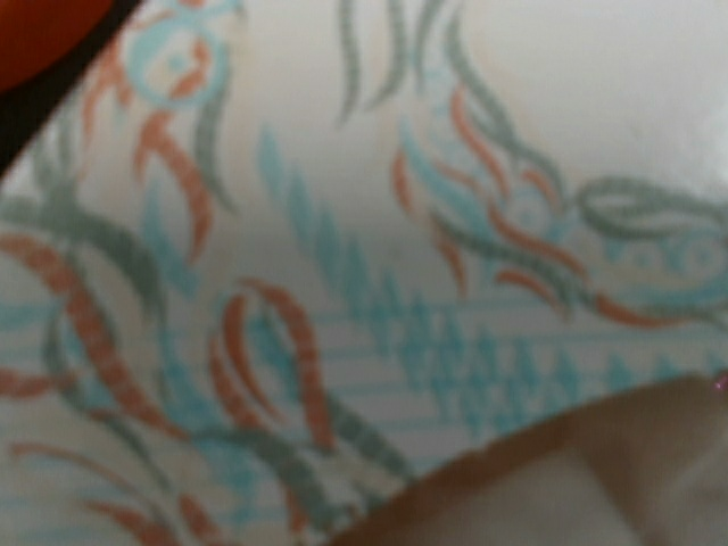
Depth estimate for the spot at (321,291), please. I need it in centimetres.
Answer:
4.6 centimetres
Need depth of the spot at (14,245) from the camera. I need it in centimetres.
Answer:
4.7 centimetres
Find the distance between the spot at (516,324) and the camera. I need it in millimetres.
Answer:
46 millimetres
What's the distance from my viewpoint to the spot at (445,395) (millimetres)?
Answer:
46 millimetres
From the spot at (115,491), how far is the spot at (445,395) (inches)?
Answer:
0.9 inches
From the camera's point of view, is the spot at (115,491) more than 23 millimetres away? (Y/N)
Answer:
Y
